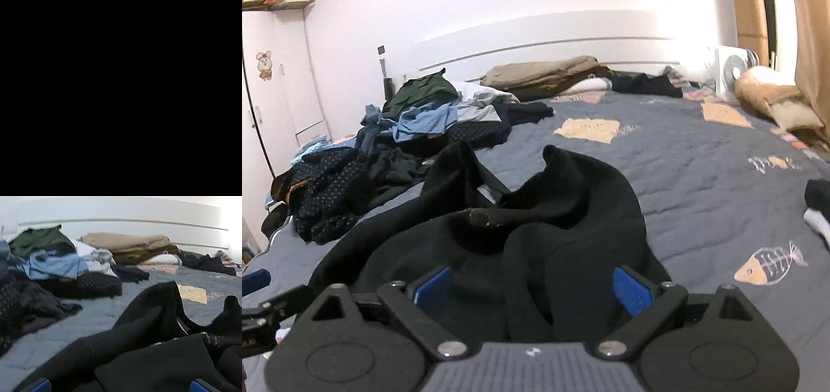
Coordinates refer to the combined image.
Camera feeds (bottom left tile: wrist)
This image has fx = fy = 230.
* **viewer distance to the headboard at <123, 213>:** 1745 mm
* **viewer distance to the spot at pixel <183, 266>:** 1498 mm
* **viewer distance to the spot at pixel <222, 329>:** 404 mm
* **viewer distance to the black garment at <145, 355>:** 299 mm
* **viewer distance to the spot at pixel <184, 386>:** 260 mm
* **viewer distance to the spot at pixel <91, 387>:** 289 mm
